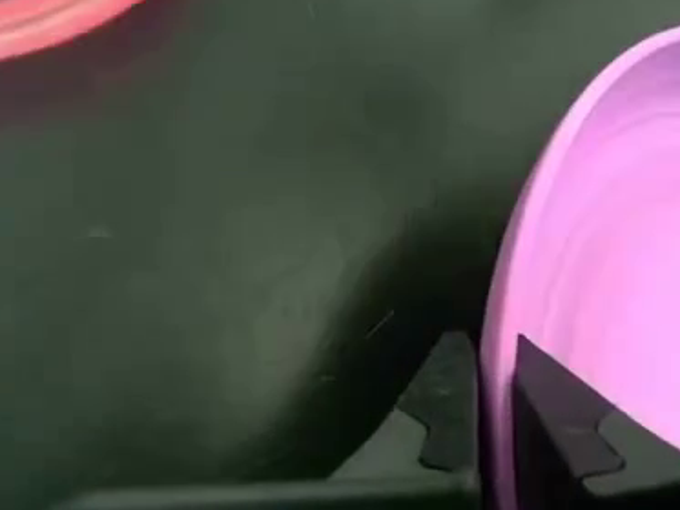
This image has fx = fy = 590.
1. How much distance separates the camera from the spot at pixel (518,461)?
a. 79 millimetres
b. 39 millimetres
a
2. Estimate depth: the spot at pixel (272,310).
a. 55 millimetres
b. 93 millimetres
c. 261 millimetres
d. 155 millimetres
d
3. What's the distance between the spot at pixel (175,441) and the spot at pixel (425,463)?
a. 95 millimetres
b. 170 millimetres
a
